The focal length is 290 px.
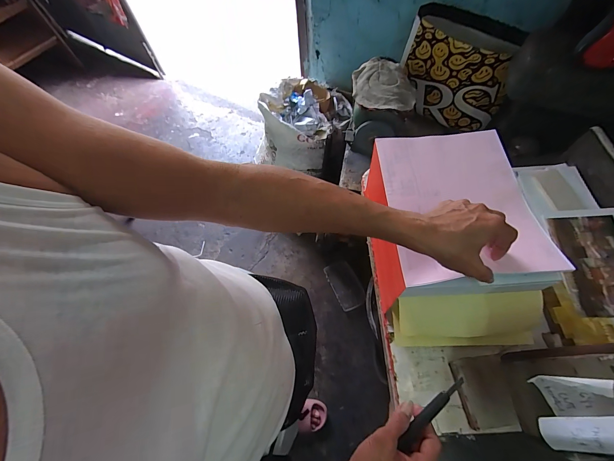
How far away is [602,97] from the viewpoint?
66.1cm

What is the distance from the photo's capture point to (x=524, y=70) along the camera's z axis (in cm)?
69.1

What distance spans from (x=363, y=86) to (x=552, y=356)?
0.758 meters

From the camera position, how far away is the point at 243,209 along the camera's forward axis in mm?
333

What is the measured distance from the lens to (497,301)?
1.449 ft

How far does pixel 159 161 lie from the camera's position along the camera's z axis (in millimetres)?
248

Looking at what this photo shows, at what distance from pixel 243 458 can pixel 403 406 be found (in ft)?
0.672

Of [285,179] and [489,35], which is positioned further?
[489,35]

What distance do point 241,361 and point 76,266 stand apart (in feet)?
0.637

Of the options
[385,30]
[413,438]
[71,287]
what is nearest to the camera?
[71,287]

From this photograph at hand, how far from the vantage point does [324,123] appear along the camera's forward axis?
46.60 inches

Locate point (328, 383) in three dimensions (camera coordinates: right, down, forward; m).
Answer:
(0.095, 0.688, 1.305)

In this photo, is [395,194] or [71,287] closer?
[71,287]

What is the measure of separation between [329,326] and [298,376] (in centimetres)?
101.5

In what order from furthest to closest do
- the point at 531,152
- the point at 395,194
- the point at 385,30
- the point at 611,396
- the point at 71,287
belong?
the point at 385,30
the point at 531,152
the point at 395,194
the point at 611,396
the point at 71,287

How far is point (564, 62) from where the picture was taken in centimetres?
63.2

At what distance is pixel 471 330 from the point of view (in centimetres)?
43.8

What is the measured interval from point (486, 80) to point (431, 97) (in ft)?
0.547

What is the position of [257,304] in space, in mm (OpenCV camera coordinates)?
(-67, 99, 388)

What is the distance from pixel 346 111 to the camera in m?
1.280

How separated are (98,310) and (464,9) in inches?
47.19

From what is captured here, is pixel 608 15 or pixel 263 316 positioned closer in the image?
pixel 263 316

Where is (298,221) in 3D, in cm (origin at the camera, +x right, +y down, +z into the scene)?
(-1.0, -1.0, 34.7)
